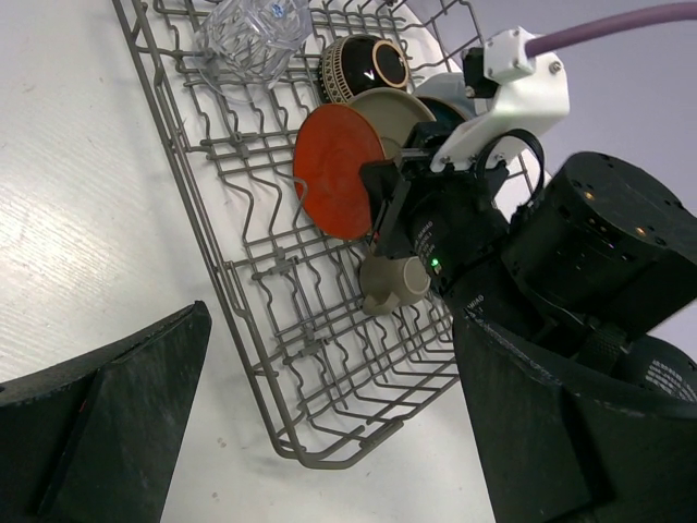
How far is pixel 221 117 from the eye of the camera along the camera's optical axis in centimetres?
40.7

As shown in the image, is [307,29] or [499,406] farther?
[307,29]

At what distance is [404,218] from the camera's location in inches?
10.87

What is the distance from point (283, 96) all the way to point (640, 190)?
367 millimetres

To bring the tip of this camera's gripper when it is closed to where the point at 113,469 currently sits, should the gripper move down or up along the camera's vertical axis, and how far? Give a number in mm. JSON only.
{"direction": "down", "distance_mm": 26}

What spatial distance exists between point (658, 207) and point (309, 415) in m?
0.33

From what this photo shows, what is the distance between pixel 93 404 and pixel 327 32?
1.712 ft

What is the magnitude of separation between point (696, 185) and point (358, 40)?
1.973 feet

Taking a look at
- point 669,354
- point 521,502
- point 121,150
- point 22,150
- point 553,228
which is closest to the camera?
point 521,502

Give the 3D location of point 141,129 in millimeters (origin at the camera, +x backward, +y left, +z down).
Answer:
(-363, 177, -116)

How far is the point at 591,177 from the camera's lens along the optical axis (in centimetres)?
17.4

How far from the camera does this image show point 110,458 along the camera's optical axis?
88mm

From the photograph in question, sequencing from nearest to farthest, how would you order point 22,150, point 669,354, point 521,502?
point 521,502 → point 669,354 → point 22,150

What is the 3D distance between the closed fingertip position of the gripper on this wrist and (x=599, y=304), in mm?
121

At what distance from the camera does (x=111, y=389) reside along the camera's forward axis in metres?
0.09

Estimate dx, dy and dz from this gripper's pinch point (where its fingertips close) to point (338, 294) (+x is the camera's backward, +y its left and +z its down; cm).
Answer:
(-30.3, 0.3, 1.4)

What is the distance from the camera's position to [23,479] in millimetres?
66

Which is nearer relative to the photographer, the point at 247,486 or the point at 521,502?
the point at 521,502

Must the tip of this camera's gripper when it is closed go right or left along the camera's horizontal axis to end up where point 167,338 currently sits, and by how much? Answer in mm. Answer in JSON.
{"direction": "left", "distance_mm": 43}

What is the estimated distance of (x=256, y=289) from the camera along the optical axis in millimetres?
400

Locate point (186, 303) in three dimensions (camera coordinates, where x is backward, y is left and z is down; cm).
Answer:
(-36.4, 13.7, 3.3)

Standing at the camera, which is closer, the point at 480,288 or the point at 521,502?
the point at 521,502

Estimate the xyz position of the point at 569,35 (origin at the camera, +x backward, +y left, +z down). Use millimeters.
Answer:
(-185, -98, -101)

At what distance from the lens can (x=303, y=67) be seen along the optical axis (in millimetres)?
471

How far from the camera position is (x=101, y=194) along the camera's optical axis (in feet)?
1.11

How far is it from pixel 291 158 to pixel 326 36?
172 millimetres

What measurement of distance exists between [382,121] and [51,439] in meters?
0.40
